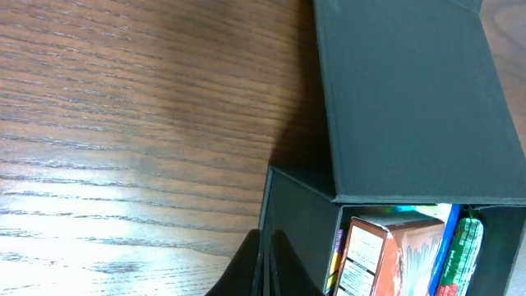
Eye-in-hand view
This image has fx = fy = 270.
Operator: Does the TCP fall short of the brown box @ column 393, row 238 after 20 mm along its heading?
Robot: yes
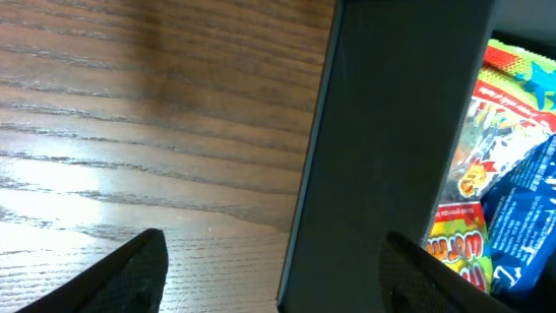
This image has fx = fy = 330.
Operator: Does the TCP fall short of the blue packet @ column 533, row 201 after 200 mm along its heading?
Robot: no
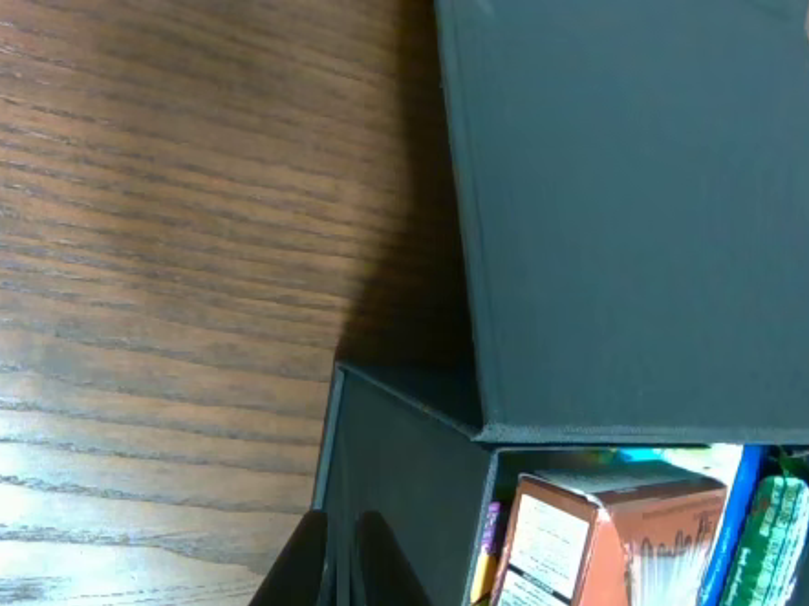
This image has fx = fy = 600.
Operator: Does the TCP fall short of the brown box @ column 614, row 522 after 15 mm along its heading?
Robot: yes
